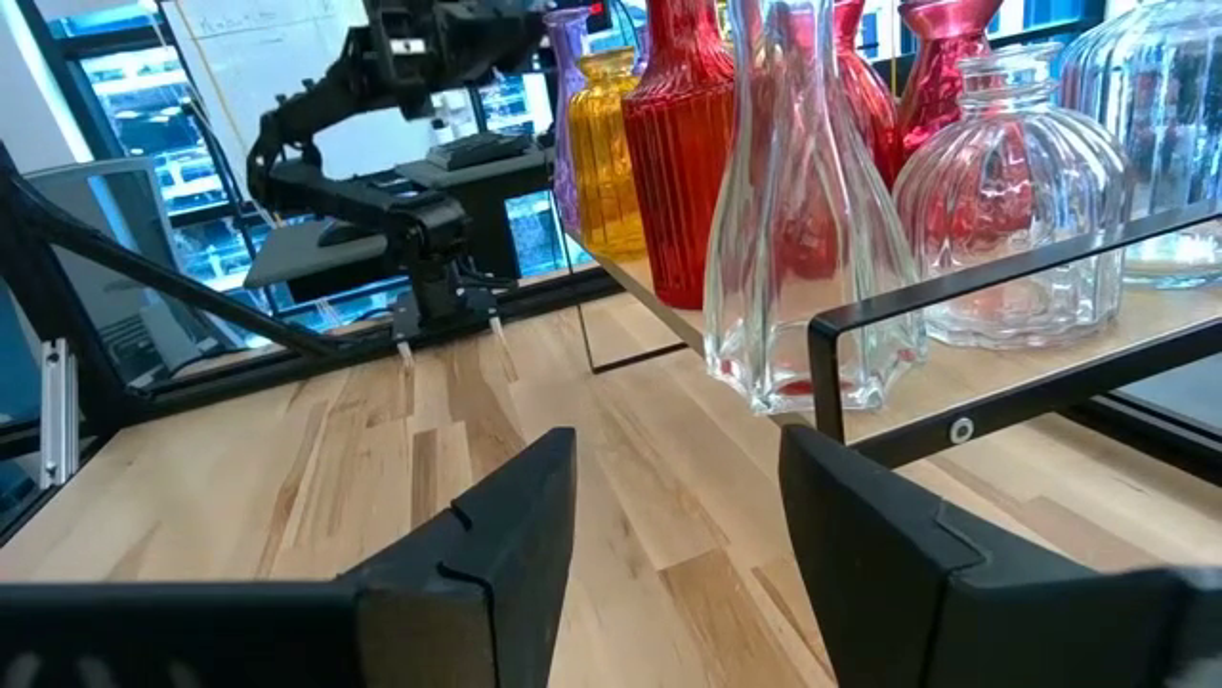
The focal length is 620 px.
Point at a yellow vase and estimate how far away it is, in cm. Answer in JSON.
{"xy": [613, 232], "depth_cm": 36.5}
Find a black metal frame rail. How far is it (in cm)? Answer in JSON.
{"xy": [1093, 379], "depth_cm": 16.9}
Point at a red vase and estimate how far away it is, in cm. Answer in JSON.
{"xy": [680, 102], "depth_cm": 23.4}
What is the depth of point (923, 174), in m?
0.19
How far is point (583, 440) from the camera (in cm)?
47.1
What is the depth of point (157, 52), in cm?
283.6
